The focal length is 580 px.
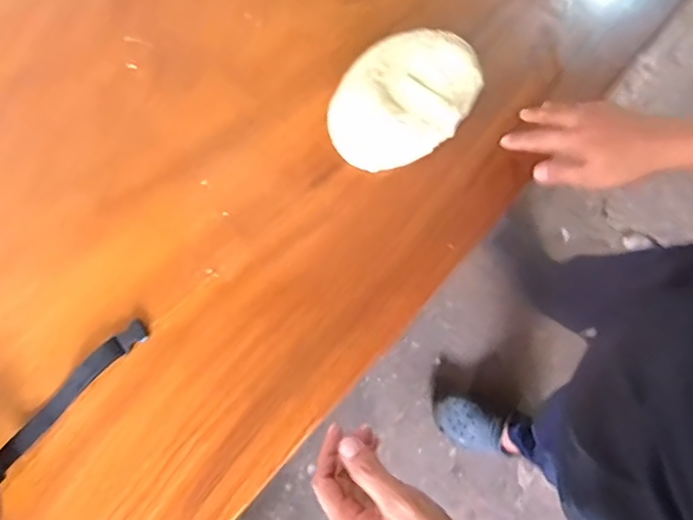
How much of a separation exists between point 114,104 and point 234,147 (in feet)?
0.563

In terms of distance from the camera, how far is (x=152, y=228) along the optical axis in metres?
0.722

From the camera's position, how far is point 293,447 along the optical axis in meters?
0.660

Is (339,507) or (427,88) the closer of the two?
(339,507)

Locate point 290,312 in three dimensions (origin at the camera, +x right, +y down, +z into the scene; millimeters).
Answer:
(-68, 63, 701)

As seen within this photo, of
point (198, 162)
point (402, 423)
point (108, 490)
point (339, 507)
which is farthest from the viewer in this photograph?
point (402, 423)

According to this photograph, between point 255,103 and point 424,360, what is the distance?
2.939 ft

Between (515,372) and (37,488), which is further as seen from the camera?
(515,372)

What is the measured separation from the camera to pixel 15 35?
2.491 ft

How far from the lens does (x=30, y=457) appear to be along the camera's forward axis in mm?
661

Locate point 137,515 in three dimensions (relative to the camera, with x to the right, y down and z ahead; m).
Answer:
(-0.238, 0.291, 0.655)

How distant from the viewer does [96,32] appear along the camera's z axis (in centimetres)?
77.0

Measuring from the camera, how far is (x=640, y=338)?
19.55 inches

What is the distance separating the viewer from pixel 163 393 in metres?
0.677

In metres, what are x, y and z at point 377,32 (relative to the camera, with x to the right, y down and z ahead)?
(0.042, -0.308, 0.778)

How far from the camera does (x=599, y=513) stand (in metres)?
0.502

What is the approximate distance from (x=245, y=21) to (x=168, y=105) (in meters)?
0.154

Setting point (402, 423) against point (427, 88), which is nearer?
point (427, 88)

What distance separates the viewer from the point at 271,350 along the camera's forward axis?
0.692 metres

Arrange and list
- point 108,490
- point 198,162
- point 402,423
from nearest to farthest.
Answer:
point 108,490 < point 198,162 < point 402,423

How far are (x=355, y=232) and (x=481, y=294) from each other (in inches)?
32.44

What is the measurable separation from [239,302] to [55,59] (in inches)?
16.32

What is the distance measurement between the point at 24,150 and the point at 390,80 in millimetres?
476
